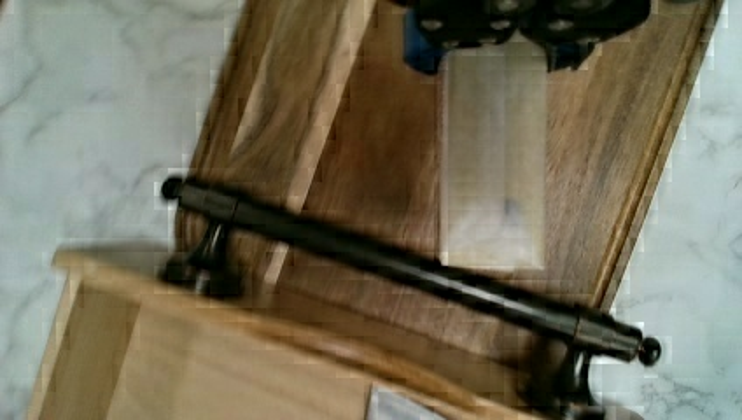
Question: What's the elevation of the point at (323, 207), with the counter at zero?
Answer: 1.7 centimeters

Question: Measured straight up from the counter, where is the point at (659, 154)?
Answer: 1.8 centimeters

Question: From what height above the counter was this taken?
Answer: 40.3 centimeters

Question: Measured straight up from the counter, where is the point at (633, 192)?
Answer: 1.7 centimeters

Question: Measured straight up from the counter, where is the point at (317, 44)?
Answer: 1.8 centimeters

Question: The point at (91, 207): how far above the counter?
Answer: 0.0 centimeters

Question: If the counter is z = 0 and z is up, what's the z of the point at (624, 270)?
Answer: 0.0 centimeters

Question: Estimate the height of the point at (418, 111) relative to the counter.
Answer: 1.9 centimeters

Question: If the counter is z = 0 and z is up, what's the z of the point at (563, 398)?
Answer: 9.3 centimeters

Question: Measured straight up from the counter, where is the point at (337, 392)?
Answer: 3.0 centimeters

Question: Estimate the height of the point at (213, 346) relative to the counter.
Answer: 2.8 centimeters

